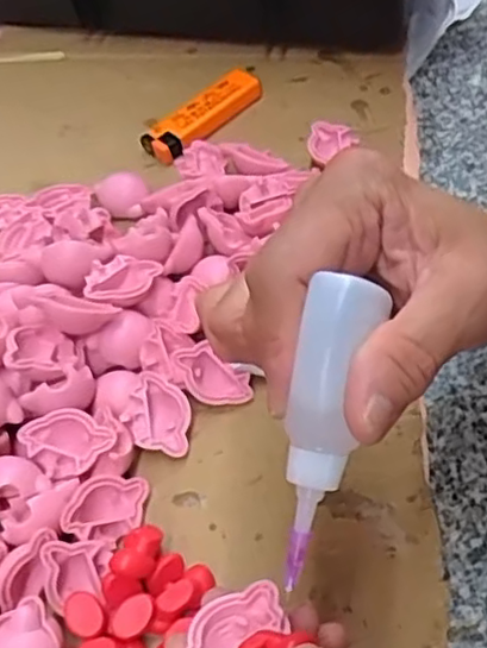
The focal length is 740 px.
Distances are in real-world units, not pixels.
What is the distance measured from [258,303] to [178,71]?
34.8cm

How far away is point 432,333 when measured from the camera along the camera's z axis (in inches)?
7.99

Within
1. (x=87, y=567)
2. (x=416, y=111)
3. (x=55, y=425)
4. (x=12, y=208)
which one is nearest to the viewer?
(x=87, y=567)

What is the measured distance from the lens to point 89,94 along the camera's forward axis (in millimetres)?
508

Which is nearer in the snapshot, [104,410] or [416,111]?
[104,410]

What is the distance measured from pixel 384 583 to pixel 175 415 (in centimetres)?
11.7

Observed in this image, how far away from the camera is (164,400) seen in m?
0.34

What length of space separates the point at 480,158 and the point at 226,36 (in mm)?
206

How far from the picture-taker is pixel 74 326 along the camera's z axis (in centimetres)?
34.2

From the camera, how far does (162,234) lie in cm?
37.5

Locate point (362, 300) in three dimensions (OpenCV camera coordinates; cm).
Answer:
(3.4, -0.6, 20.7)

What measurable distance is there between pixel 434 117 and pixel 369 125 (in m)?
0.04

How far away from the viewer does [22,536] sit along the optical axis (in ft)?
0.97

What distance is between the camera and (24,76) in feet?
1.72

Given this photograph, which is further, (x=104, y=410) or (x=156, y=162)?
(x=156, y=162)

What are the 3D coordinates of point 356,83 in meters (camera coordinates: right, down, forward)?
(0.075, -0.153, 0.486)

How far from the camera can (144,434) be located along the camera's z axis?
333mm

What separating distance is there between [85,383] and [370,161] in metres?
0.17

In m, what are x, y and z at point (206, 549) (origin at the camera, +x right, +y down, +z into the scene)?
(-0.014, 0.094, 0.305)

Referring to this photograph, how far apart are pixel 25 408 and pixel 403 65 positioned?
0.33m

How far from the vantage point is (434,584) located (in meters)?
0.28

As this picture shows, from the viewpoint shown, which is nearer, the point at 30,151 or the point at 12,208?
the point at 12,208

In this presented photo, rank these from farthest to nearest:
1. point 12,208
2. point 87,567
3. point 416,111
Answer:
point 416,111 → point 12,208 → point 87,567
